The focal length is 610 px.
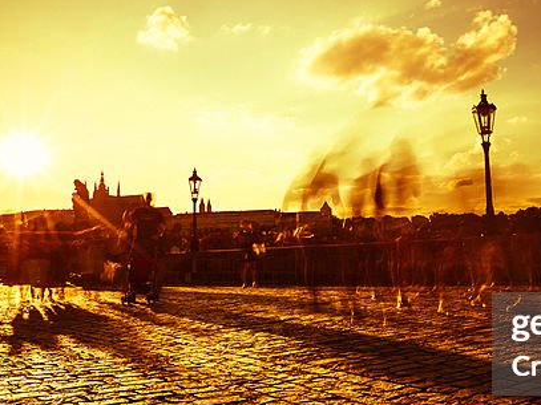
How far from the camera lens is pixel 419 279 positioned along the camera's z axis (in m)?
16.6

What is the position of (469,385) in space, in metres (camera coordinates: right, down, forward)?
(1.65, 1.51, 4.86)

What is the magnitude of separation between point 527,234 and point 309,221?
7895 mm

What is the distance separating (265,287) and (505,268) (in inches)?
339

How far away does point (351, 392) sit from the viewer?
16.0 feet

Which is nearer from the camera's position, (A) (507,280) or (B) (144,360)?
(B) (144,360)

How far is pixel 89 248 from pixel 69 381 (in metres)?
22.9

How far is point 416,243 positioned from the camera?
15.9 metres

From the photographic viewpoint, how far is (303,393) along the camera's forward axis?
489 centimetres

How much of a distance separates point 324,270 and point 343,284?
1.14m

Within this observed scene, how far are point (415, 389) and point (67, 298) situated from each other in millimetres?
14702

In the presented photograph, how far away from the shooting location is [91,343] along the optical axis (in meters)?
8.38

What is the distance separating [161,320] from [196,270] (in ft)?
50.5

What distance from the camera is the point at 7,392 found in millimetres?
5459

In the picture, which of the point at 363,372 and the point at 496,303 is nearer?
the point at 363,372

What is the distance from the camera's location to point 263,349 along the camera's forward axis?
23.7ft

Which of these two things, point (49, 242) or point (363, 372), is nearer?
point (363, 372)

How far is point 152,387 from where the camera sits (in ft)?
17.7

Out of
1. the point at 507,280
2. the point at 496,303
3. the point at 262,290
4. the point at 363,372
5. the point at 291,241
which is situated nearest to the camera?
the point at 363,372

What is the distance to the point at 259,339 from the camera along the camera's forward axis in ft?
26.7

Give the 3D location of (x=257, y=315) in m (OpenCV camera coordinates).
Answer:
(-0.17, 2.05, 11.28)

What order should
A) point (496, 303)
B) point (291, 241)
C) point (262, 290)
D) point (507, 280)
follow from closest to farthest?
point (496, 303)
point (507, 280)
point (262, 290)
point (291, 241)

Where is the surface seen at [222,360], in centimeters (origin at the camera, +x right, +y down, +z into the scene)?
(-46, 166, 659)
